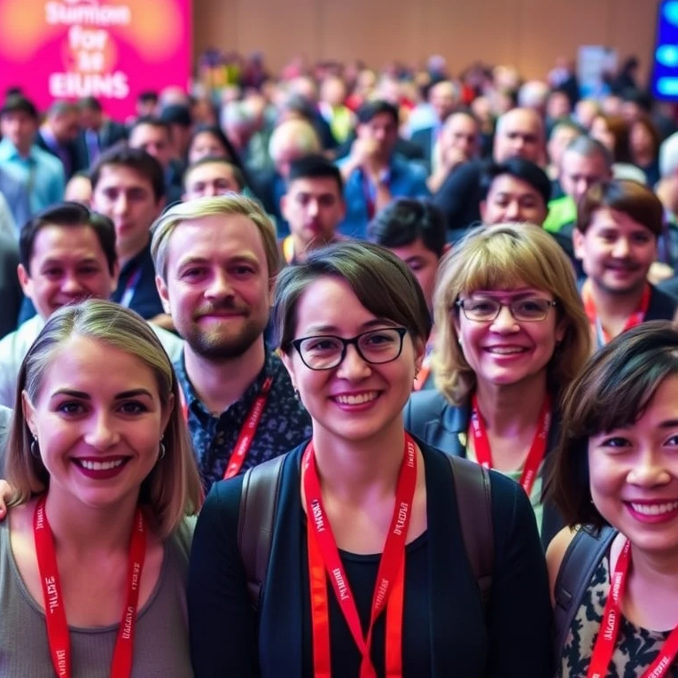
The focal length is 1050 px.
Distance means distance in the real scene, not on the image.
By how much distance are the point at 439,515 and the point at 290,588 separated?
0.28m

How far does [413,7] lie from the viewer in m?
23.0

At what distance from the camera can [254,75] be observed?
57.0 ft

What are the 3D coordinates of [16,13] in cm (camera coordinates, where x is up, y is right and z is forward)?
(213, -211, 690)

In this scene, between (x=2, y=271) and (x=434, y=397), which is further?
(x=2, y=271)

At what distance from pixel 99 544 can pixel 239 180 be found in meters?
3.24

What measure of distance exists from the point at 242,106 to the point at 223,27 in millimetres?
14828

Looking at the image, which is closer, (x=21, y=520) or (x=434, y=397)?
(x=21, y=520)

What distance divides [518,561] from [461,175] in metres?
4.30

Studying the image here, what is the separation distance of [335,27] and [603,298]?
2074cm

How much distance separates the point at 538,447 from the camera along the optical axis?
2463mm

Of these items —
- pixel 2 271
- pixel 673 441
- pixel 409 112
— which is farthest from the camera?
pixel 409 112

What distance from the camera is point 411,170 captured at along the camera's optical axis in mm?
6593

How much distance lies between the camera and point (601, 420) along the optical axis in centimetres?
179

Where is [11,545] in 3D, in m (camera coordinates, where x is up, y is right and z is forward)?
(-0.37, -0.58, 1.89)

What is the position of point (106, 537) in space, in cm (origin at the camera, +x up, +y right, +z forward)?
(-37, -43, 196)

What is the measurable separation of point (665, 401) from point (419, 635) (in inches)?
22.3

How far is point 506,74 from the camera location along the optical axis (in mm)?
16970

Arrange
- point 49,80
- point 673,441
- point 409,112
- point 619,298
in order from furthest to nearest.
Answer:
point 409,112 > point 49,80 > point 619,298 > point 673,441

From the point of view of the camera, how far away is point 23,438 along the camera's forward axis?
197 cm

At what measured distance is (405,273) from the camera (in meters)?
1.90

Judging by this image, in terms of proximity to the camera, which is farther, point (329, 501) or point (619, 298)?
point (619, 298)

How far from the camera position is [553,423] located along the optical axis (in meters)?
2.52
